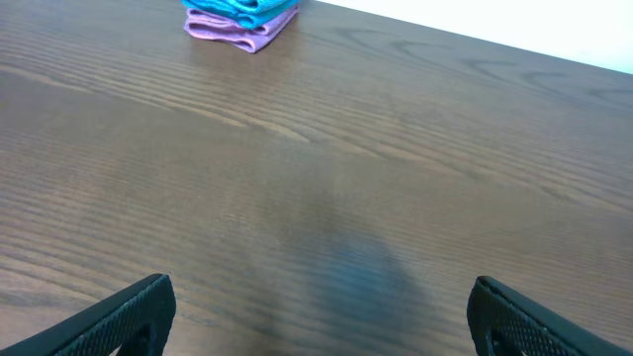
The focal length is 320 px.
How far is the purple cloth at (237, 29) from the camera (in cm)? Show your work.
Actual size ≈ 12.5 cm
Edges: (187, 31), (282, 28)
Size in the image = sqrt((282 - 187)^2 + (31 - 28)^2) = 95 px
Depth = focal length * actual size / size in the image = 320 * 12.5 / 95 = 42.1 cm
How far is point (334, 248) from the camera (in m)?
0.25
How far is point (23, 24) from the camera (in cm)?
37.5
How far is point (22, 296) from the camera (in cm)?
19.3
